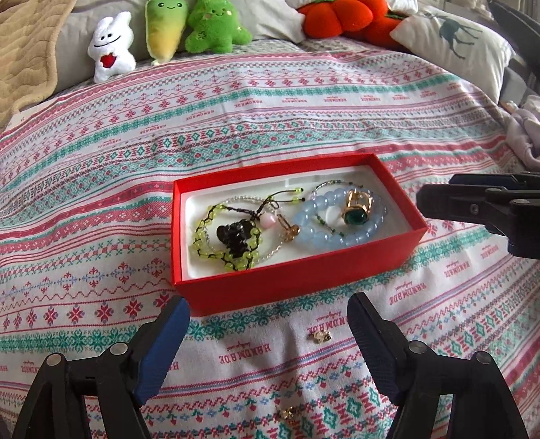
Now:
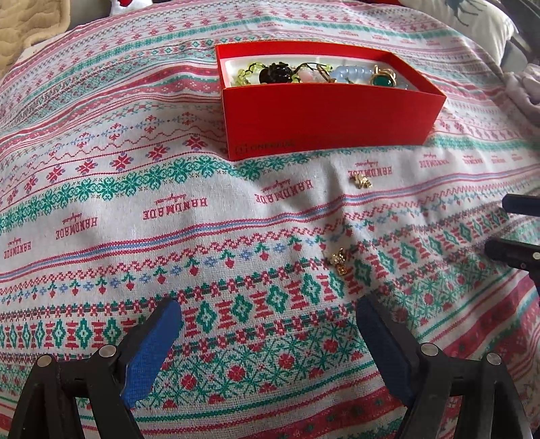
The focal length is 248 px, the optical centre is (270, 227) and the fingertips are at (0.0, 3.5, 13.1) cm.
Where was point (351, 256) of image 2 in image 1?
[299, 412]
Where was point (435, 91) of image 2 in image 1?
[414, 221]
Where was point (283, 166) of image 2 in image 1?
[244, 328]
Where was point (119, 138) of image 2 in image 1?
[98, 285]
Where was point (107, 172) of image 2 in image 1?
[93, 324]
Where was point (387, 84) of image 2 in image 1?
[360, 219]
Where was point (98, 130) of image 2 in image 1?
[79, 272]
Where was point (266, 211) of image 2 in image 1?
[230, 371]
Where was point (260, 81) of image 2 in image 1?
[218, 240]
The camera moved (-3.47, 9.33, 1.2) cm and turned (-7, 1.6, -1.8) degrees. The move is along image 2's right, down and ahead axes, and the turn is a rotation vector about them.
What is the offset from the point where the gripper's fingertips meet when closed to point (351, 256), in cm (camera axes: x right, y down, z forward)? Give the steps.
Match in image 1: (299, 412)
Lens distortion: too large to triangulate
Depth ≈ 13.7 cm
Right of the camera ≈ 4.7 cm
Down from the camera ≈ 1.7 cm
Offset = (right, down, depth) - fingertips = (4.7, 1.7, 13.7) - (0.0, 3.5, 13.1) = (4.7, -1.8, 0.6) cm
Between the fingers? maybe
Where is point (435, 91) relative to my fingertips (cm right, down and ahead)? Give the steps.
Match in image 1: (414, 221)
Lens distortion: too large to triangulate
Depth ≈ 15.6 cm
Right of the camera ≈ 14.4 cm
Down from the camera ≈ -11.8 cm
Offset = (right, down, depth) - fingertips = (14.4, -11.8, 15.6) - (0.0, 3.5, 13.1) = (14.4, -15.3, 2.5) cm
Between the fingers? no
